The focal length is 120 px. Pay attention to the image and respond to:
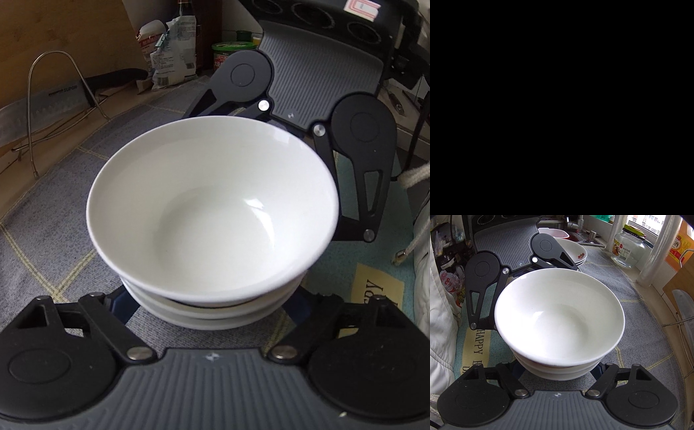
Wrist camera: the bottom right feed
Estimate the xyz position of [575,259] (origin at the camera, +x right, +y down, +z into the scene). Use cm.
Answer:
(4.5, -17.5, 27.8)

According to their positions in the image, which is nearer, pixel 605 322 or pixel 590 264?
pixel 605 322

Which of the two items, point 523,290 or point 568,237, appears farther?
point 568,237

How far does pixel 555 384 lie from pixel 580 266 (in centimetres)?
28.5

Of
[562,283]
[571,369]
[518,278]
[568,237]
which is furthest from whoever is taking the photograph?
[568,237]

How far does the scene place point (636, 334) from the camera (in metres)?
0.20

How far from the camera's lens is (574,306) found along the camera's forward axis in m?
0.14

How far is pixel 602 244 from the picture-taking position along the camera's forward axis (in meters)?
0.45

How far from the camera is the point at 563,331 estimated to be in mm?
128

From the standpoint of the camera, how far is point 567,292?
0.435 feet

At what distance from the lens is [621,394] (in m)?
0.05

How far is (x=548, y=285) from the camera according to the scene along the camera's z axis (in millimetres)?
126

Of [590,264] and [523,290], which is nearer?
[523,290]

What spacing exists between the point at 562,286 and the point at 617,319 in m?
0.07

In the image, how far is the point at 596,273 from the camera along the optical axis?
288mm

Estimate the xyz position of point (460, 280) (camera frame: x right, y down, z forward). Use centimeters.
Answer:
(-142.3, -70.2, 128.0)

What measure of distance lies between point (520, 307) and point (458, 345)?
0.503ft

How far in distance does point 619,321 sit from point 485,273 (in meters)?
0.14

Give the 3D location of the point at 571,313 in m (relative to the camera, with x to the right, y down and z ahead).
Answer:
(0.015, -0.017, 0.137)

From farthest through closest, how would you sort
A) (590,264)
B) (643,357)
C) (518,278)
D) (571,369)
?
(590,264) > (643,357) > (518,278) > (571,369)

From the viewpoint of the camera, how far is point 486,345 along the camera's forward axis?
0.555ft

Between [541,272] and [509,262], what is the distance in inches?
1.66

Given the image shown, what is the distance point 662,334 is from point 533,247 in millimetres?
304
